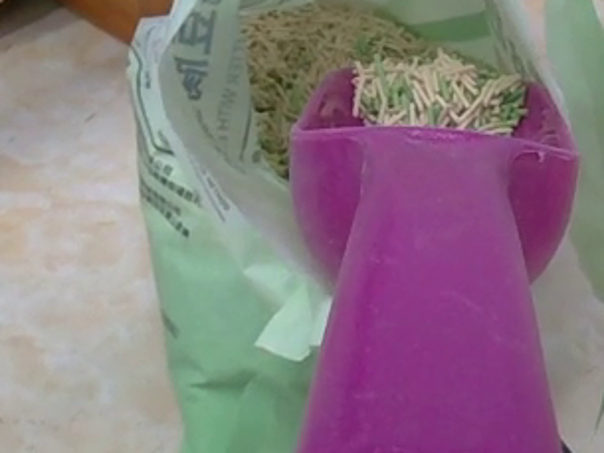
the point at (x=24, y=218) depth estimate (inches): 18
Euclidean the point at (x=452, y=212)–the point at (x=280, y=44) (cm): 10
